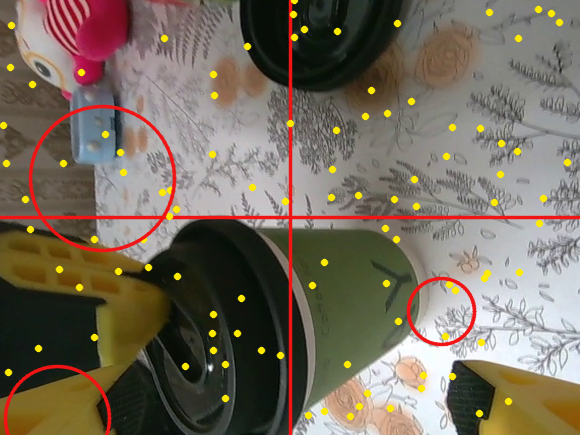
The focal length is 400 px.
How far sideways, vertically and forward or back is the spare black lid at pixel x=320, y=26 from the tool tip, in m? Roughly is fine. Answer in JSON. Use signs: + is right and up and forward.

{"right_m": 0.02, "up_m": 0.08, "forward_m": 0.17}

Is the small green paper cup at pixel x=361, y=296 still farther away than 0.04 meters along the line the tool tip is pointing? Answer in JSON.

{"value": true}

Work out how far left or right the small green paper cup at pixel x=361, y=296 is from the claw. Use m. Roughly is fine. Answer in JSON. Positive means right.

{"right_m": 0.03}

